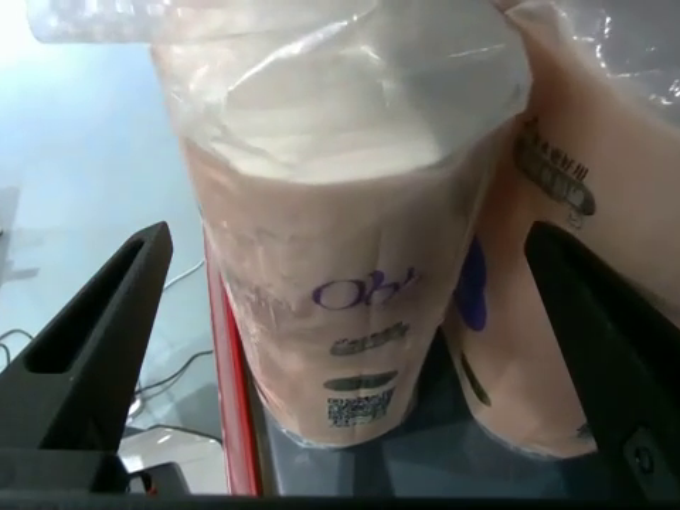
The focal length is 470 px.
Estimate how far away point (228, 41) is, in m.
0.089
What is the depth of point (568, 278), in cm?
10.2
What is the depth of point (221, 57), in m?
0.088
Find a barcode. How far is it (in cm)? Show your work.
Position in the image: (350, 411)
Edge pixels: (327, 414), (389, 404)
Size in the image = sqrt((389 - 327)**2 + (414 - 404)**2) = 63 px
Actual size ~ 2.6 cm
Distance from the camera = focal length * actual size / size in the image = 470 * 2.6 / 63 = 19.4 cm
